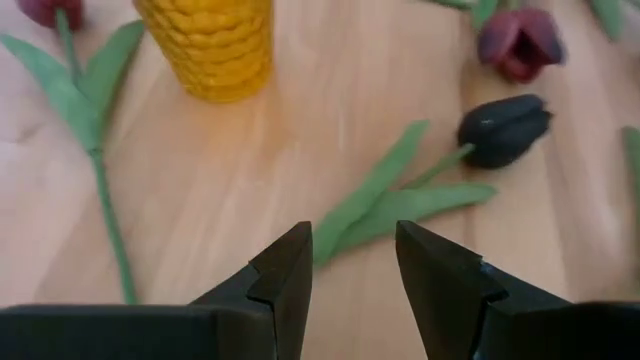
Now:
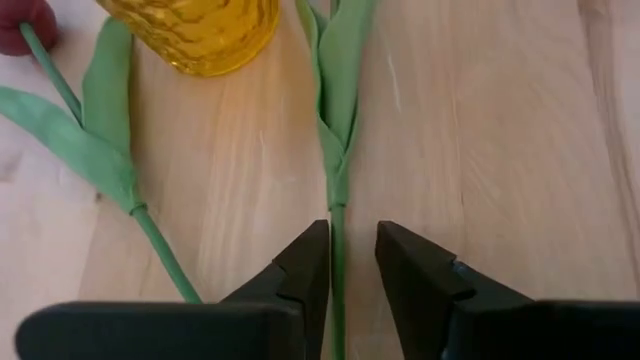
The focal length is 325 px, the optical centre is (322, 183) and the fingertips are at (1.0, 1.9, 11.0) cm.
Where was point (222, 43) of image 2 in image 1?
[229, 81]
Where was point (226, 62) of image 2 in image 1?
[227, 94]
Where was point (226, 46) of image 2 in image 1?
[230, 84]
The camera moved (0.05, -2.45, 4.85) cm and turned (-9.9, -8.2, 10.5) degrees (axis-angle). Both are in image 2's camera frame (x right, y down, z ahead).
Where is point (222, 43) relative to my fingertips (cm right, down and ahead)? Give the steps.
In image 1: (229, 81)
Lens distortion: small
Corrected for the turn = (229, 81) rotated by (9.9, 8.2, -10.5) degrees = (250, 36)
Disparity in x = 250 − 222 = 28 px
Pixels from centre = 250 − 322 = -72 px
Depth = (focal length × move right − pixels from centre × move ahead) / disparity = (325 × 0.05 − (-72) × 4.85) / 28 = (16.25 − (-349.2)) / 28 = 365.45 / 28 = 13.1 cm
Right of the camera = (x − centre x) × depth / focal length = (222 − 322) × 13.1 / 325 = -4.0 cm
Down from the camera = (y − centre y) × depth / focal length = (43 − 183) × 13.1 / 325 = -5.6 cm
From the fingertips = (right, down, depth) − fingertips = (-4.0, -5.6, 13.1) − (1.0, 1.9, 11.0) = (-5.0, -7.5, 2.1) cm
Between the fingers? no
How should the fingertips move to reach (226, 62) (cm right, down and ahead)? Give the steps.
In image 1: (227, 94)
Lens distortion: small
Corrected for the turn = (227, 94) rotated by (9.9, 8.2, -10.5) degrees = (252, 50)
Disparity in x = 252 − 226 = 26 px
Pixels from centre = 252 − 322 = -70 px
Depth = (focal length × move right − pixels from centre × move ahead) / disparity = (325 × 0.05 − (-70) × 4.85) / 26 = (16.25 − (-339.5)) / 26 = 355.75 / 26 = 13.7 cm
Right of the camera = (x − centre x) × depth / focal length = (226 − 322) × 13.7 / 325 = -4.0 cm
Down from the camera = (y − centre y) × depth / focal length = (62 − 183) × 13.7 / 325 = -5.1 cm
From the fingertips = (right, down, depth) − fingertips = (-4.0, -5.1, 13.7) − (1.0, 1.9, 11.0) = (-5.0, -7.0, 2.7) cm
Between the fingers? no
